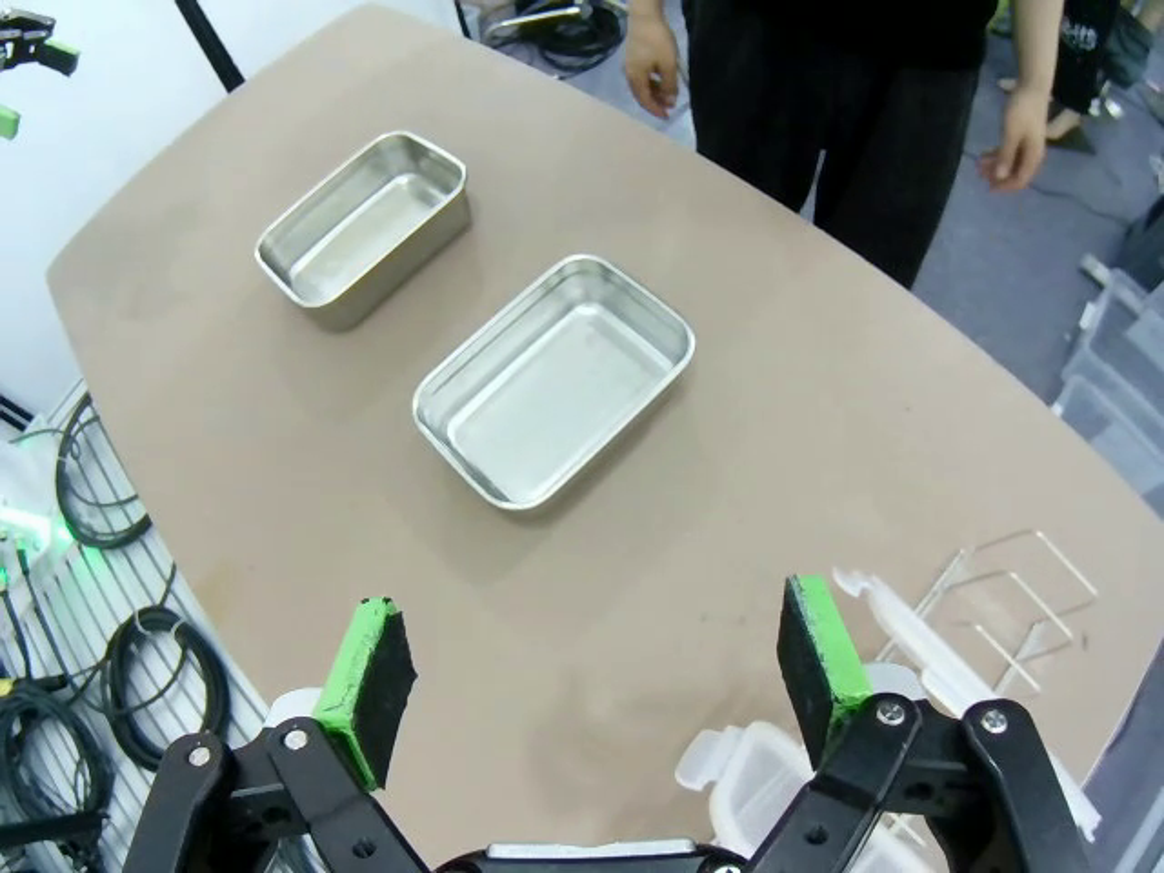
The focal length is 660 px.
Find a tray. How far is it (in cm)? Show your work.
Pixel: (568, 364)
Edge pixels: (495, 315), (610, 439)
Size in pixels = √((610 - 495)² + (439 - 315)²) = 169 px
True size ≈ 12.4 cm
Distance = focal length × true size / size in pixels = 660 × 12.4 / 169 = 48.4 cm
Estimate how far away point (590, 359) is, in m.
0.513
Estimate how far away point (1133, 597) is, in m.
0.394
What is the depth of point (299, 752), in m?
0.085
